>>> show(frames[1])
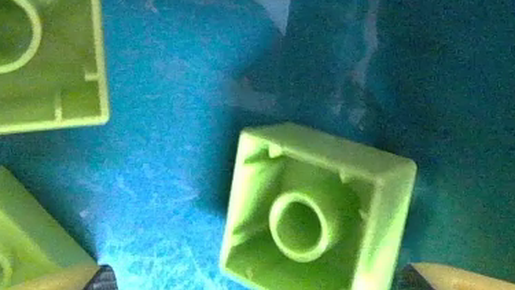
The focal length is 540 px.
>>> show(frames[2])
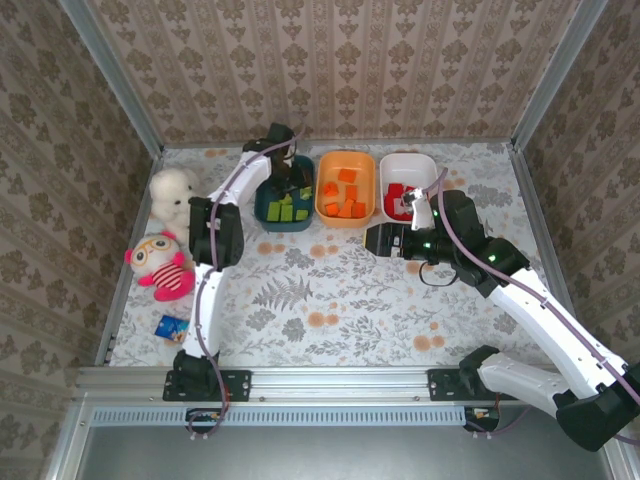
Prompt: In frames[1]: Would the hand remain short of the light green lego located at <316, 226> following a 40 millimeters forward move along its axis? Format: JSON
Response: {"answer": false}

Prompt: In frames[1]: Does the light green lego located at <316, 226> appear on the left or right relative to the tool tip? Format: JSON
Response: {"answer": "right"}

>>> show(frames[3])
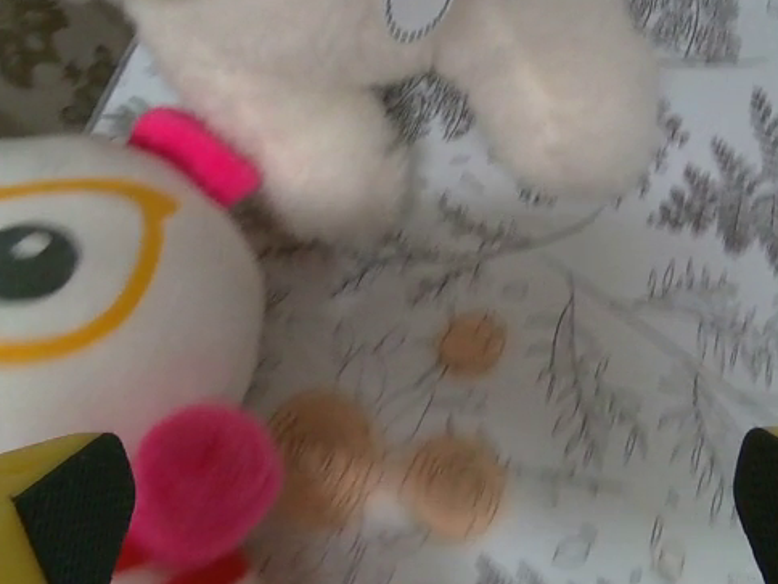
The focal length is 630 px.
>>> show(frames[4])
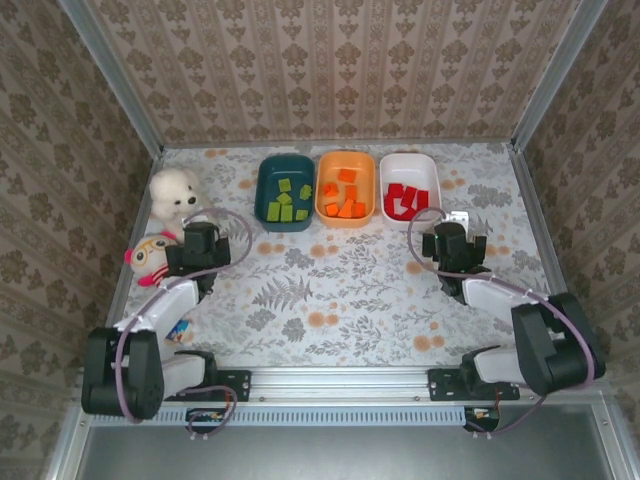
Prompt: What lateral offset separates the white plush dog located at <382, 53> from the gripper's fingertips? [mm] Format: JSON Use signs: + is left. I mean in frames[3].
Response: {"left_mm": 11}

